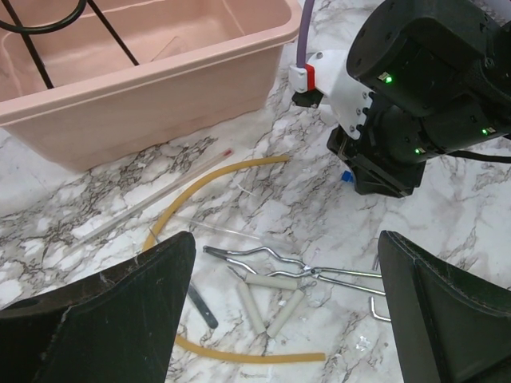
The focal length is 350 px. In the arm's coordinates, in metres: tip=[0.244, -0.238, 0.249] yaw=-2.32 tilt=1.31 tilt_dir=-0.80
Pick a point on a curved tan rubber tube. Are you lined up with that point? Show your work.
Curved tan rubber tube: pixel (230, 357)
Going straight down, the gripper lands at: (258, 306)
Offset right in the image ~ -0.025 m
Offset up in the image ~ -0.047 m
Image right, in the arm's axes = (cos(yaw), sin(yaw)) = (cos(-2.32), sin(-2.32)) = (-0.681, -0.732)
Image up, in the arm's axes = (-sin(yaw), cos(yaw)) = (0.732, -0.681)
Move = offset right * image right + offset up * image up = -0.025 * (-0.681, -0.732) + (-0.047) * (0.732, -0.681) = (-0.017, 0.050) m
Goal = tip + move = (0.244, -0.238) + (-0.017, 0.050) = (0.227, -0.188) m
Distance to move = sqrt((-0.017)**2 + 0.050**2) = 0.053 m
Lined up (within 0.02 m)? 0.053 >= 0.02, so no
